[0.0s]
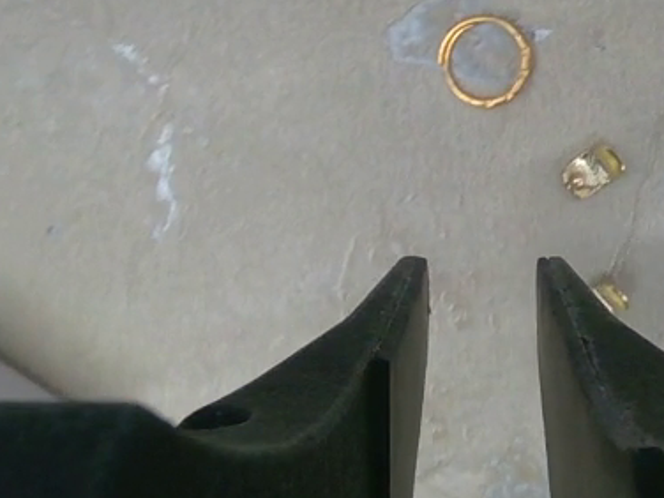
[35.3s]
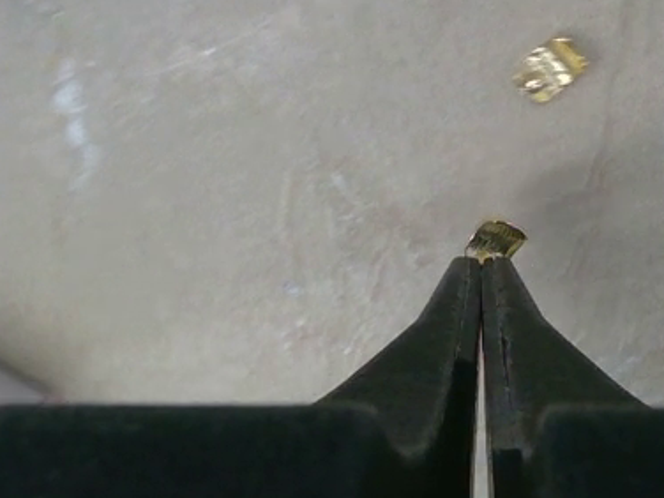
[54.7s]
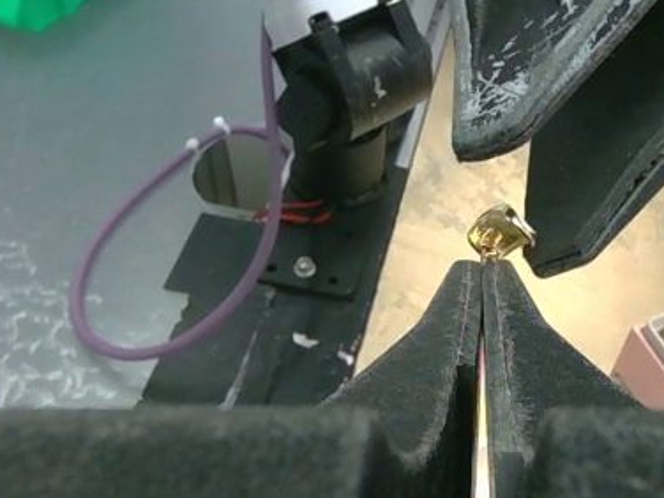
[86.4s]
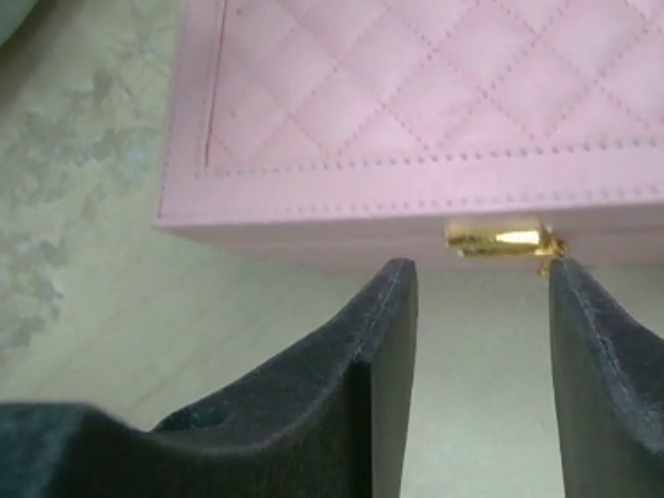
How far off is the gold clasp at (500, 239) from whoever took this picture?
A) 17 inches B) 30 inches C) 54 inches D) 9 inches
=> D)
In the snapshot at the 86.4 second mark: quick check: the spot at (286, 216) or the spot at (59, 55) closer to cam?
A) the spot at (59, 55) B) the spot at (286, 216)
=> B)
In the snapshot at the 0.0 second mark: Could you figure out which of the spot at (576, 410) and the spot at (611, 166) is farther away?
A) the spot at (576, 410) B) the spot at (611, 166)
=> B)
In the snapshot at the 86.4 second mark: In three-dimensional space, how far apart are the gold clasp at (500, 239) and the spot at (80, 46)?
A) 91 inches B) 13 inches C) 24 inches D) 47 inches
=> B)
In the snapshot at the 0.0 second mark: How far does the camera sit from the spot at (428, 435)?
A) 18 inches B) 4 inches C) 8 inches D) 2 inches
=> C)
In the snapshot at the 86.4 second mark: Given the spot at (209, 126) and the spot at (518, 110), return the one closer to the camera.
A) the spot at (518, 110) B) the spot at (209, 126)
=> A)
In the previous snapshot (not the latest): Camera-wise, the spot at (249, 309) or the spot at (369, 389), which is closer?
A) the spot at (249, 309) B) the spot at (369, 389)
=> B)
